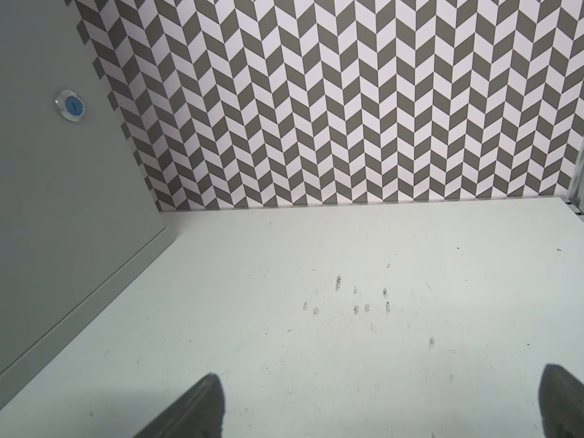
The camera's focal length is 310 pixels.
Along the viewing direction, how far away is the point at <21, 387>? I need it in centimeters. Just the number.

31.8

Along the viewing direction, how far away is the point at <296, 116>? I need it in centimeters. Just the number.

46.4

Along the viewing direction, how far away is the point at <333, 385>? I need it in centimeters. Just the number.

24.3

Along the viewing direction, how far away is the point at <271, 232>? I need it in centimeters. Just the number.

45.0

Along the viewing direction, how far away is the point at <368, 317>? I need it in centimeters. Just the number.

28.8

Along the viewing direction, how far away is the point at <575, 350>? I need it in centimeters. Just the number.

20.7

